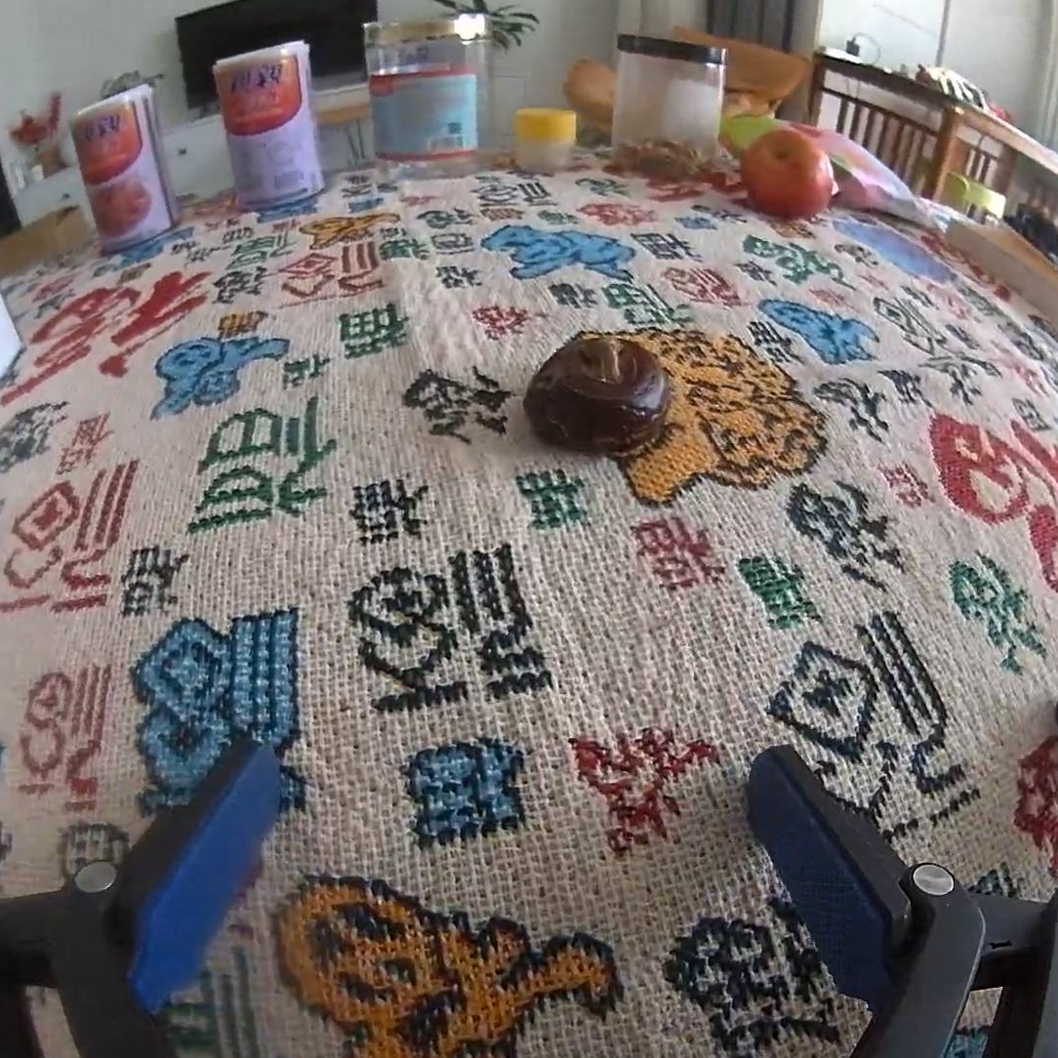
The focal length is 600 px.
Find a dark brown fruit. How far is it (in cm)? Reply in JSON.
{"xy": [595, 396], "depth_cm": 15.3}
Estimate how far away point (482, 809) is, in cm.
10.9
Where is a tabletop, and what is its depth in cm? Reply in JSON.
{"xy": [479, 562], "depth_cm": 14.4}
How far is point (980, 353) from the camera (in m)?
0.23
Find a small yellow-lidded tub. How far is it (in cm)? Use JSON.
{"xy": [546, 133], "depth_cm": 33.9}
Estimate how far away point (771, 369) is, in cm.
20.2
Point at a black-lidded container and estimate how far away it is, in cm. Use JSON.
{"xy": [668, 101], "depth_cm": 32.5}
